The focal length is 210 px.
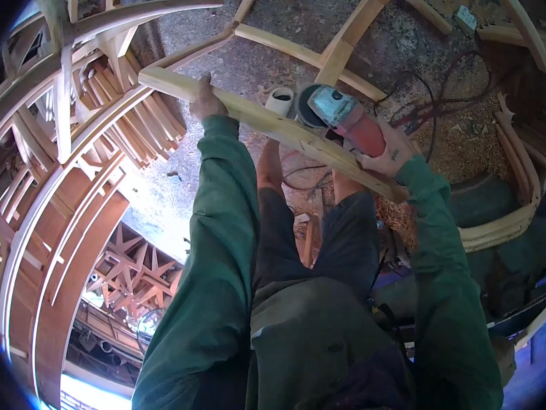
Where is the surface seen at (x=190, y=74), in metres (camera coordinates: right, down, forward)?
(-0.406, -0.614, 0.804)

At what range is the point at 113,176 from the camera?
1.620m

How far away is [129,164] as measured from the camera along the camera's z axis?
144.3 centimetres

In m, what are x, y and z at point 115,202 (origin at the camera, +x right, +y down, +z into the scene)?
(-1.805, -0.012, 1.894)

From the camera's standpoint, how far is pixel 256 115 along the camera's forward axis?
0.378 meters

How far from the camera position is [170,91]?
14.06 inches

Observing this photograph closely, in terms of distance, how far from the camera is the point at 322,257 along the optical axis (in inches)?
21.90

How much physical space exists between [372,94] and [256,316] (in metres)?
0.839

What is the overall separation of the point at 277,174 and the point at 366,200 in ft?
1.037

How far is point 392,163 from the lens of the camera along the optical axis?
317 mm

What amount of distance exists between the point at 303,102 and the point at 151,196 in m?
1.753

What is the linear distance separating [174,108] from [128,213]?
1741 millimetres

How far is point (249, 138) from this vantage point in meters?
1.037

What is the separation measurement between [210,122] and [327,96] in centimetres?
21.6

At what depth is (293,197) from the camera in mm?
1306

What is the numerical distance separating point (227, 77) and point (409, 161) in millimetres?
838

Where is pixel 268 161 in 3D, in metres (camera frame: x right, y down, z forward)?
(-0.018, -0.157, 0.751)

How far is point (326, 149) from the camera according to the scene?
1.320ft
